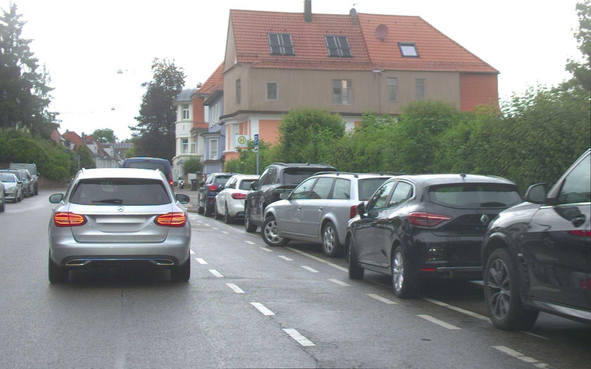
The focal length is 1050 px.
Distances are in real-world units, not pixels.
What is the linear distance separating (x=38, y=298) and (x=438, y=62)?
62.5 meters

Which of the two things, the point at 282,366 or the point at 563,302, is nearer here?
the point at 282,366

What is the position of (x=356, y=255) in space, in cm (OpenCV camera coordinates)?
(89, 105, 1501)

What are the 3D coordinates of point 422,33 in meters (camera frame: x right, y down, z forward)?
(9.12, -10.41, 74.82)

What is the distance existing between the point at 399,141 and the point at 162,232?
16.2 metres

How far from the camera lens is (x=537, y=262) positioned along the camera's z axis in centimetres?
886

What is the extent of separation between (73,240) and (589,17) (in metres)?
11.0

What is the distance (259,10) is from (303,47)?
16.7 feet

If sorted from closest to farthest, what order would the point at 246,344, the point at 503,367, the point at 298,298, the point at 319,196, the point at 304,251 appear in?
the point at 503,367 < the point at 246,344 < the point at 298,298 < the point at 304,251 < the point at 319,196

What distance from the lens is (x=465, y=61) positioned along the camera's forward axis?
73132mm

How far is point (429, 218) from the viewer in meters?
11.8

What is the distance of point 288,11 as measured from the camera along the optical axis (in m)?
74.6

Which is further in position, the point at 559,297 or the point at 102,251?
the point at 102,251

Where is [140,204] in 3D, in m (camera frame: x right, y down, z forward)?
(-1.79, 0.27, 12.35)

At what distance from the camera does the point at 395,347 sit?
8366 mm

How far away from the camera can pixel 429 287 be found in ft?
39.0

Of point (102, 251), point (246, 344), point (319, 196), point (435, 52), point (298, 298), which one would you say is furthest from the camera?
point (435, 52)

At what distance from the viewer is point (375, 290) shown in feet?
40.0

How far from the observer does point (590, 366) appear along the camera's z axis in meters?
7.51

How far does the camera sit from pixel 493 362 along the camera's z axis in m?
7.59

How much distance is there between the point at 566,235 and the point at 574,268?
0.94 feet

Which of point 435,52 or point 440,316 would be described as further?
point 435,52

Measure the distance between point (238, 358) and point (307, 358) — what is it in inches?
20.2
